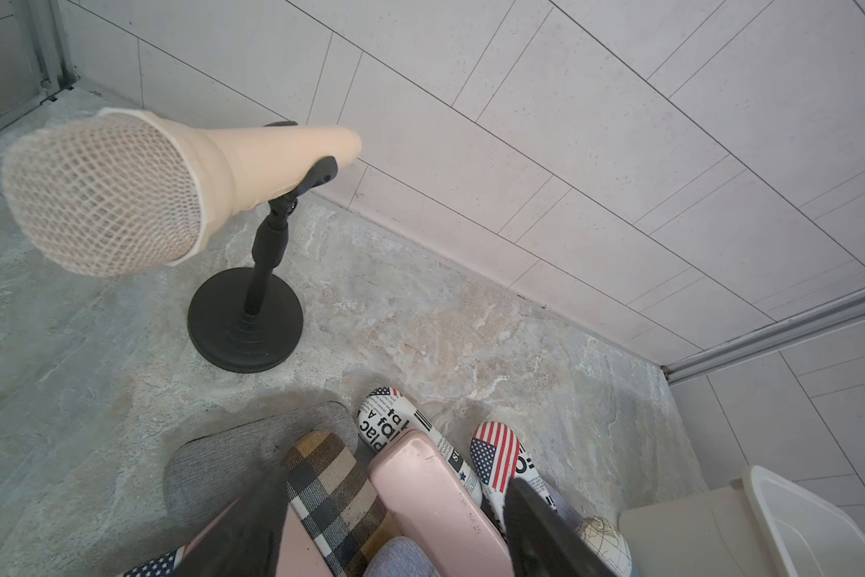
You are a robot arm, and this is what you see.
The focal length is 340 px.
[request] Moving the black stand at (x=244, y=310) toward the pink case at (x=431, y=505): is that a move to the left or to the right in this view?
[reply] right
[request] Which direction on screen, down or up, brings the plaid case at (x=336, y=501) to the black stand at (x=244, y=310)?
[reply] up
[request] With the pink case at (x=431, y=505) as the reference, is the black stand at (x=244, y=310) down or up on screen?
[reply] up
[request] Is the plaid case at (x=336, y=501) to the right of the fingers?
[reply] No
